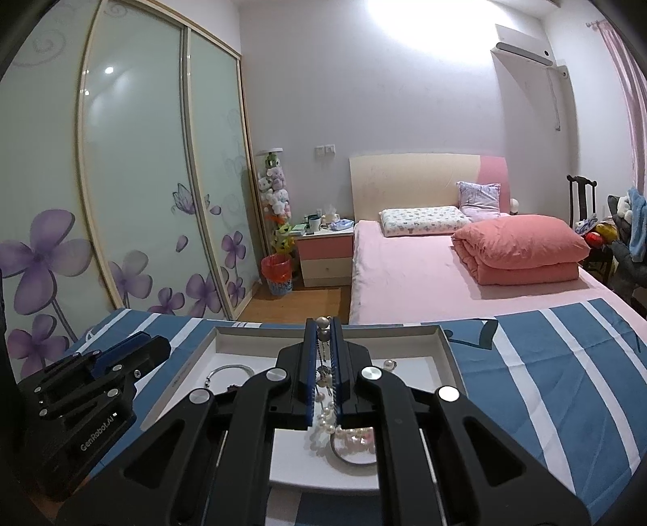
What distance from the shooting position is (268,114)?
1920mm

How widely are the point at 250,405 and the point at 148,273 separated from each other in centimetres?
124.8

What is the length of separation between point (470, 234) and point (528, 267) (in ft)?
1.173

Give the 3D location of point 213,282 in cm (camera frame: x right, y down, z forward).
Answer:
(-73.4, 13.4, 156.1)

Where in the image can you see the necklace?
[325,416]

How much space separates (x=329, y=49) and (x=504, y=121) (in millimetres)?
1735

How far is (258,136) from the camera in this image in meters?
2.007

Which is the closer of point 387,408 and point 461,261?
point 387,408

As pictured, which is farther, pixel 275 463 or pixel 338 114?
pixel 338 114

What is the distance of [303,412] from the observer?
65mm

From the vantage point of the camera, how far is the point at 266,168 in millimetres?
1973

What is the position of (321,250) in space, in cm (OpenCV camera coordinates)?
(-1.5, -9.4, 195.5)

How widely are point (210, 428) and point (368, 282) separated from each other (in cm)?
112.7

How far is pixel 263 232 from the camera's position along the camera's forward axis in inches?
89.91

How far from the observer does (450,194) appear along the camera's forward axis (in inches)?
73.50

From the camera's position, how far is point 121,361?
0.103 meters

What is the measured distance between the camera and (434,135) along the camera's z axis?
1.783 m

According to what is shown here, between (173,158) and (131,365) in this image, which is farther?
(173,158)
